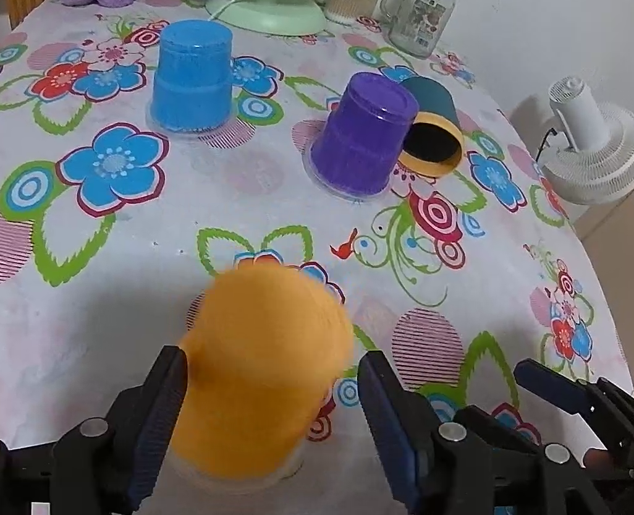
measured depth of pixel <403, 471>: 0.072 meters.
pixel <379, 395> observed depth: 0.094 meters.
pixel <16, 382> z-depth: 0.148 meters.
viewer distance to pixel <174, 259>: 0.220 meters.
pixel <246, 123> vs pixel <32, 236> closest: Pixel <32, 236>.
pixel <379, 395> ↔ pixel <16, 382> distance: 0.186 meters.
depth reading for pixel <437, 18>: 0.468 meters.
